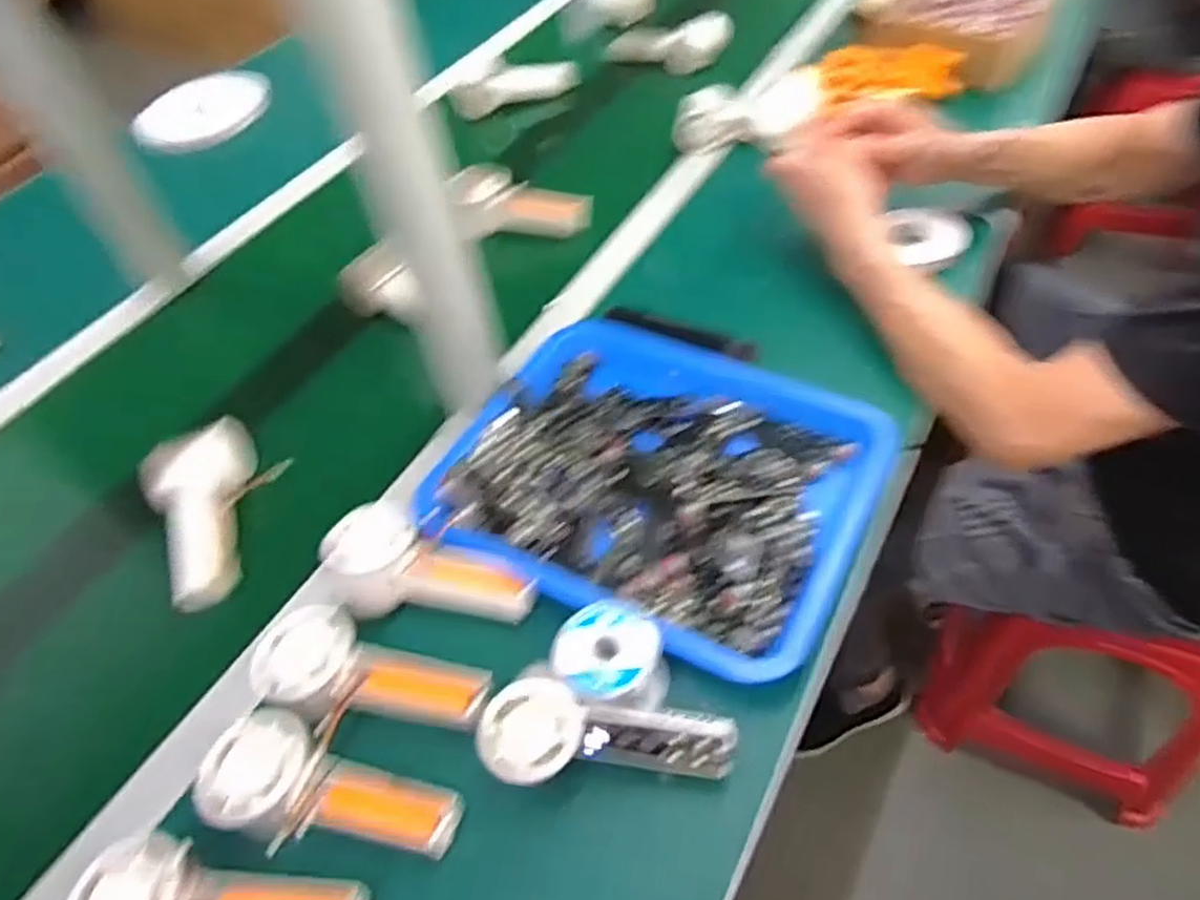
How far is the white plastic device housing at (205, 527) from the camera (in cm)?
63.9
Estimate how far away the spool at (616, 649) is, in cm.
51.2
